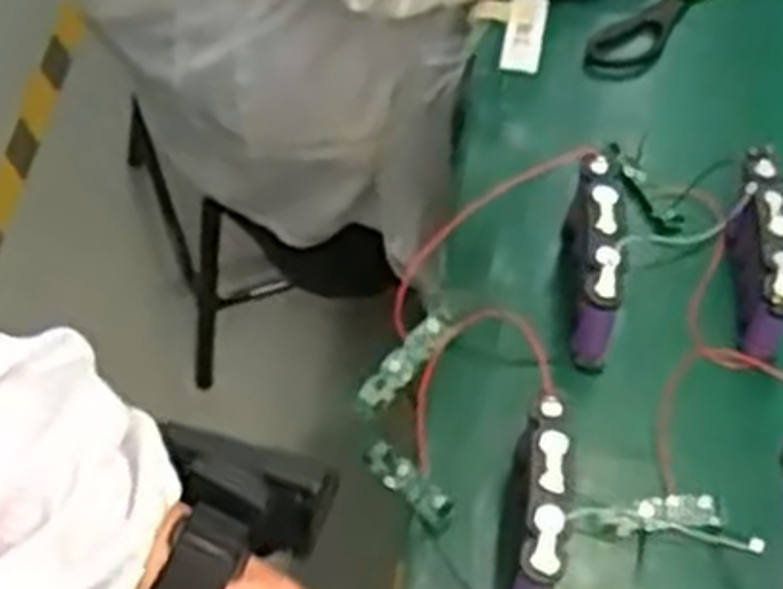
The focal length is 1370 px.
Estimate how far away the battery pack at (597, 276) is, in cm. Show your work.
Edge pixels: (597, 152), (588, 374)
Physical size ≈ 13.8 cm
Size in pixels = √((597 − 588)² + (374 − 152)²) = 222 px
Depth = focal length × physical size ÷ size in pixels = 1370 × 13.8 ÷ 222 = 85.2 cm
